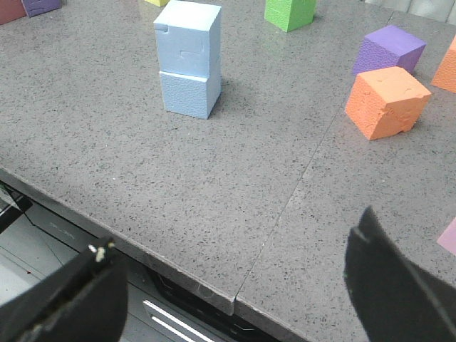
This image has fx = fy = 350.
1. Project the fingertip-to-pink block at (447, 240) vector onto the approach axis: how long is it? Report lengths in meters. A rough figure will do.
Around 0.19 meters to go.
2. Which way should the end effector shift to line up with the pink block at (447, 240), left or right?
Right, that's it.
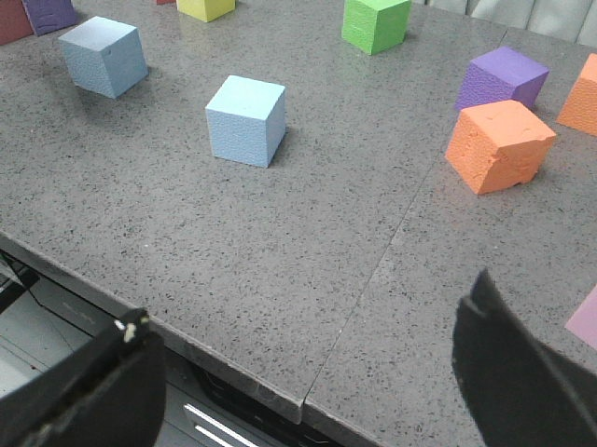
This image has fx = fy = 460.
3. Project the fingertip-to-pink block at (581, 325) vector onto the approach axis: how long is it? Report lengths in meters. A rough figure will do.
Around 0.19 meters to go.
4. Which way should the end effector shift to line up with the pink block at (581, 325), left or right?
Right, that's it.
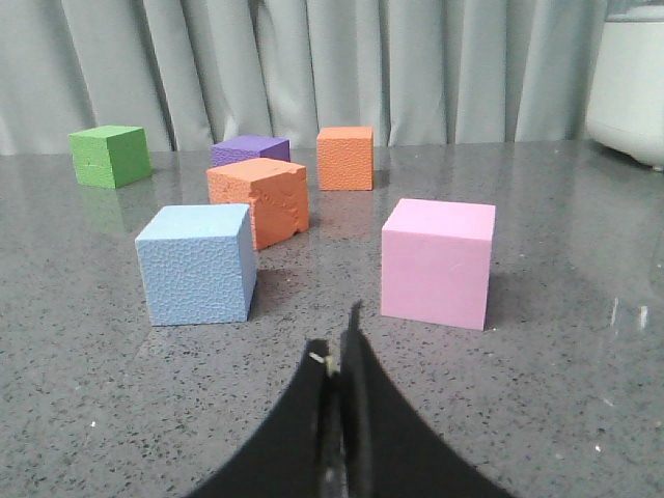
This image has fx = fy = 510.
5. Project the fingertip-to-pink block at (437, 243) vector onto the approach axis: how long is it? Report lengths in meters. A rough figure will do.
Around 0.17 meters to go.
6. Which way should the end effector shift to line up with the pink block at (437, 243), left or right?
Right, that's it.
